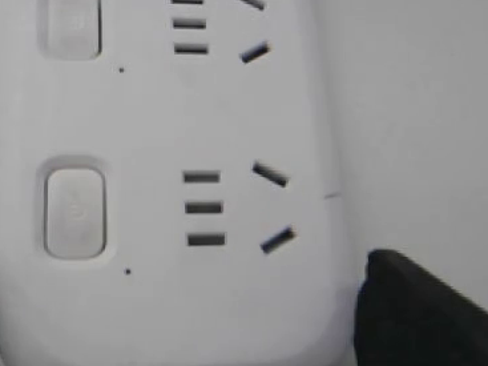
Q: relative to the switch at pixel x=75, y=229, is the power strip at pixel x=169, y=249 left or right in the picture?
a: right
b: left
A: a: right
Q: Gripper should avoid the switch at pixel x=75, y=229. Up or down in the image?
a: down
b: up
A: a: down
